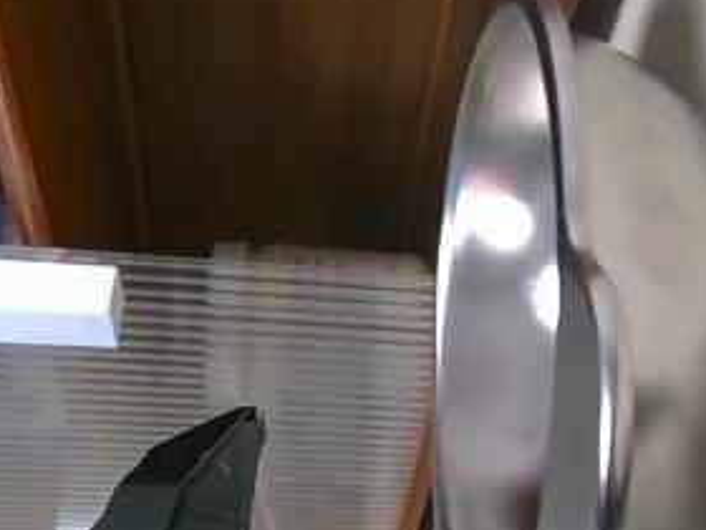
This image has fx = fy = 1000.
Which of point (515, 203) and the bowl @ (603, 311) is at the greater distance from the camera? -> point (515, 203)
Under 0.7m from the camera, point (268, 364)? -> yep
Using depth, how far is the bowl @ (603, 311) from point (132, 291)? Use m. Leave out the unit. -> 0.246
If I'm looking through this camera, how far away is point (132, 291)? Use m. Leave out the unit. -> 0.330
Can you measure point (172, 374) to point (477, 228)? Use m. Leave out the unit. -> 0.146
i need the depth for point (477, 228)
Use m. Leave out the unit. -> 0.259
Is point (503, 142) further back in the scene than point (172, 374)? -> nope
